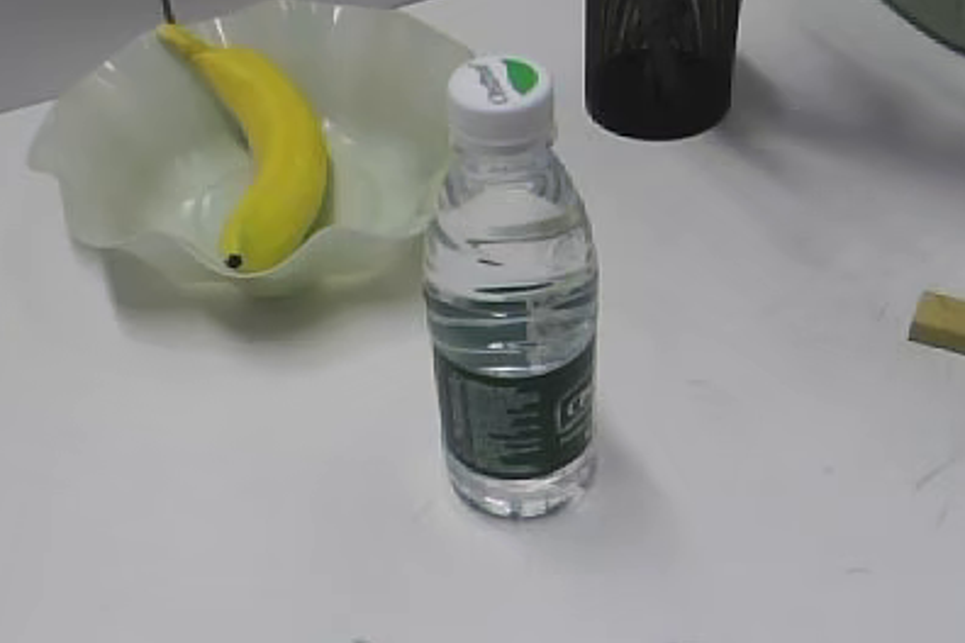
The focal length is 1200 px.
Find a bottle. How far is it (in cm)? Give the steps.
Location: (512, 252)
Edges: (425, 287), (595, 287)
Size in pixels = 595 - 425 = 170 px
Actual size ≈ 5.5 cm
Distance from the camera = focal length · actual size / size in pixels = 1200 · 5.5 / 170 = 38.8 cm
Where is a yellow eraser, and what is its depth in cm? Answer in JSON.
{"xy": [961, 325], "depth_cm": 49.6}
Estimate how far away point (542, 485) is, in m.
0.439
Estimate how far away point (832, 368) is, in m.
0.499
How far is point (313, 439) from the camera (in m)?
0.486
